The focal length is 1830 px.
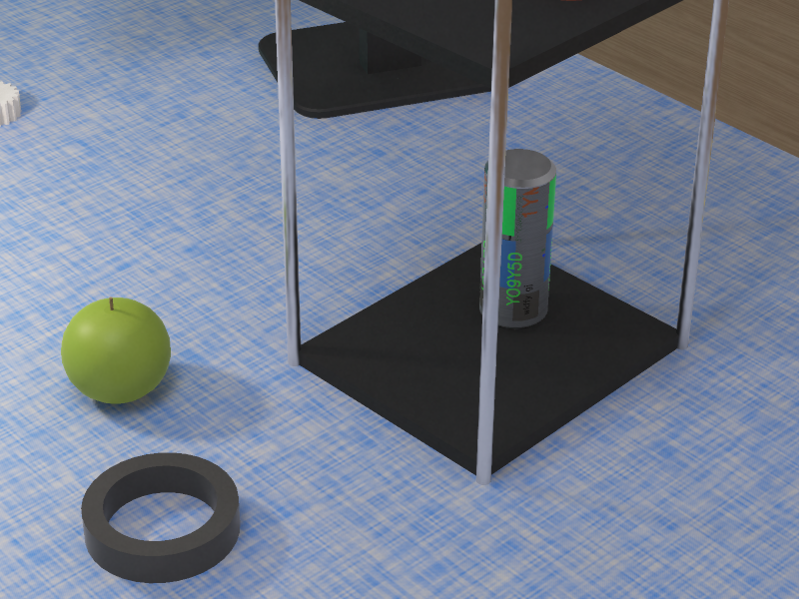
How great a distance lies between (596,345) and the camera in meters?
1.39

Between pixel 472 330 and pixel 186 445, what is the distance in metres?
0.24

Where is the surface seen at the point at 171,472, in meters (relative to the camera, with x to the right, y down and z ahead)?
(-0.157, 0.119, 1.259)

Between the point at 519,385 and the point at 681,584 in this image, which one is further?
the point at 519,385

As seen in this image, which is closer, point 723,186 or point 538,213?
point 538,213

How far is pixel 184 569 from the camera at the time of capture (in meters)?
1.19

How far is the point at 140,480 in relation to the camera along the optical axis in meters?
1.26

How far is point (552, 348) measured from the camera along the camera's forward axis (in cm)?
138.8

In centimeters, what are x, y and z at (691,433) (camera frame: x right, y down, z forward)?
(21.1, 9.7, 132.6)

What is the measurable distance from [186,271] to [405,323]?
0.20m

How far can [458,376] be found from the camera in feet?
4.46

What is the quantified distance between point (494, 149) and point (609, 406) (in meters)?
0.30

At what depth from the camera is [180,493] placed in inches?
49.95

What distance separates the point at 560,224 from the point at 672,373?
22.1cm

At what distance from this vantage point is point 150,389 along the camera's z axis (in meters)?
1.34

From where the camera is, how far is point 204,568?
3.946 feet

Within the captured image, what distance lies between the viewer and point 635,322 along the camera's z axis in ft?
4.65

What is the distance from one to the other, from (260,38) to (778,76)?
1784 mm

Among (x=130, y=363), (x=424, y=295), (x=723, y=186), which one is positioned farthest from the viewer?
(x=723, y=186)

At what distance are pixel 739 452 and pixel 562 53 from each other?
34.3cm

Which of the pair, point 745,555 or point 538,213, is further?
point 538,213

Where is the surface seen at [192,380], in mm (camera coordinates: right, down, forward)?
(-155, 61, 1374)

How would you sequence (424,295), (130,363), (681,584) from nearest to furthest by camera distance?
(681,584), (130,363), (424,295)
